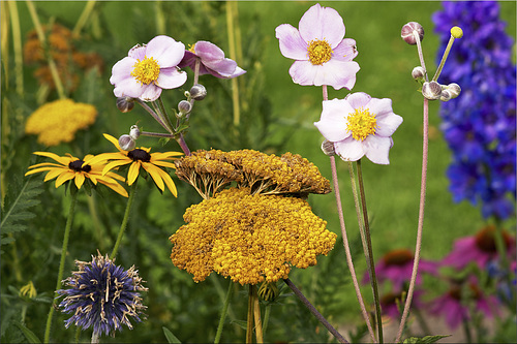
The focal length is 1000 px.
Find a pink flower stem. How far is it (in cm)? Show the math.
Location: (420, 218)
Edge pixels: (397, 342), (428, 100)
Apparent size = √((428 - 397)² + (342 - 100)²) = 244 px
True size ≈ 17.3 cm
Distance from the camera = focal length · true size / apparent size = 1000 · 17.3 / 244 = 70.9 cm
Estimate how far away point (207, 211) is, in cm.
72.1
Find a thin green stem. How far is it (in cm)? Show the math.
Location: (62, 260)
Edge pixels: (46, 341), (74, 186)
Apparent size = √((74 - 46)² + (341 - 186)²) = 158 px
True size ≈ 12.2 cm
Distance from the camera = focal length · true size / apparent size = 1000 · 12.2 / 158 = 77.2 cm
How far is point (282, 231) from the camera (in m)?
0.700
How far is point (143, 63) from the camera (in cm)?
72.5
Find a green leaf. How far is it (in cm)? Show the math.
Location: (424, 339)
Edge pixels: (403, 341), (450, 336)
Apparent size = √((450 - 403)² + (341 - 336)²) = 47 px
True size ≈ 3.3 cm
Distance from the camera = focal length · true size / apparent size = 1000 · 3.3 / 47 = 70.2 cm
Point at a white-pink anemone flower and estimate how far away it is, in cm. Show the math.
Location: (359, 126)
Edge pixels: (322, 114), (391, 137)
Apparent size = √((391 - 322)² + (137 - 114)²) = 73 px
True size ≈ 5.1 cm
Distance from the camera = focal length · true size / apparent size = 1000 · 5.1 / 73 = 69.9 cm
